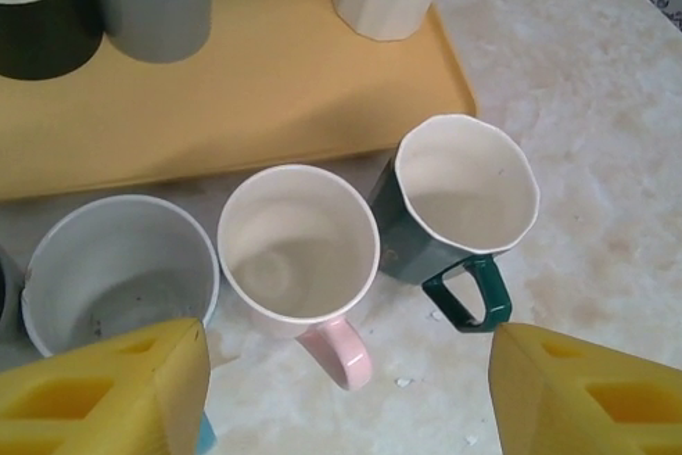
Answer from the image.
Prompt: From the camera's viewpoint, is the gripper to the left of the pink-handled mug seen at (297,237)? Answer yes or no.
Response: No.

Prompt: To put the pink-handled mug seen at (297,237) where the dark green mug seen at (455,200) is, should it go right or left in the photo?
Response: Right.

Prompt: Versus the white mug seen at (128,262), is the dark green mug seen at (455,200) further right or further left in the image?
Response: Right.

